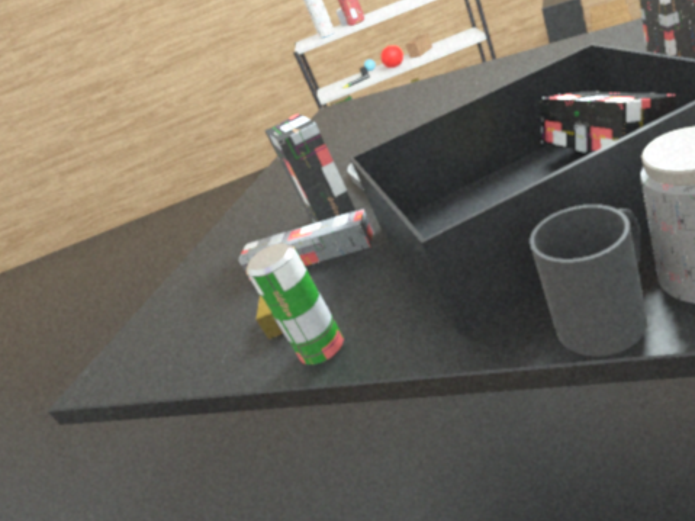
What's the depth of the mug @ 592,285 in this frame? Give it in centimetres. Tell me briefly.
Maybe 44.4 cm.

What's the depth of pixel 541,185 in this frame? Give it in centimetres. Answer in a sentence.
It's about 53.2 cm away.

Using depth, how far is pixel 539,292 from the mug @ 592,285? Give it in centimetres. Tell me briefly.
~14.3 cm

